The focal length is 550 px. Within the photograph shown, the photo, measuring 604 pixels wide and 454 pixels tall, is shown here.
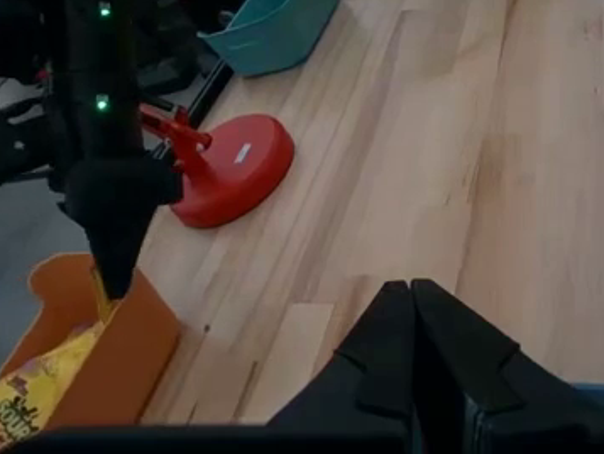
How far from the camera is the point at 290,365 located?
0.401m

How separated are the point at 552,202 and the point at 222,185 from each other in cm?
31.3

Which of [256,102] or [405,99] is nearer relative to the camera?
[405,99]

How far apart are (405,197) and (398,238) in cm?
4.4

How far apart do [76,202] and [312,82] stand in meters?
0.403

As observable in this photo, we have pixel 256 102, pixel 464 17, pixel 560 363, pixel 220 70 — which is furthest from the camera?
pixel 220 70

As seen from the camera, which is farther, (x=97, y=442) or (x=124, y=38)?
(x=124, y=38)

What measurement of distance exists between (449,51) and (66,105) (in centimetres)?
37.9

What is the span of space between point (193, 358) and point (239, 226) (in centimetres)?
14.0

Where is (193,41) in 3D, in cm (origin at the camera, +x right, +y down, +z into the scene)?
(-55.3, -95.7, 285.6)

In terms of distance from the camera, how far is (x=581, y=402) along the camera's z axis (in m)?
0.058

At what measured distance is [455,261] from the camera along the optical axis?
0.385 metres

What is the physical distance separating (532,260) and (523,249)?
0.010 m

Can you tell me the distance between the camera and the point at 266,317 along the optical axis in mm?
443

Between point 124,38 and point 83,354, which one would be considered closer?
point 124,38

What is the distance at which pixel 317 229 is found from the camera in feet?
1.574

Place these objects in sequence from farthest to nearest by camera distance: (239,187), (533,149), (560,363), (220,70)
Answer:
(220,70)
(239,187)
(533,149)
(560,363)

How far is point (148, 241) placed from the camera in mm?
603

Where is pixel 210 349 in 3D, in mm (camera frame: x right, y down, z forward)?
(-72, 98, 450)

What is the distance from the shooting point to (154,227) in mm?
613

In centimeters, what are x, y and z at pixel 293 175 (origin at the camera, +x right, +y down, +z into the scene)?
(-0.7, -5.2, 55.1)

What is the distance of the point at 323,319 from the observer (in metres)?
0.412

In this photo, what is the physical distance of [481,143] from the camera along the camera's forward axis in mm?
449
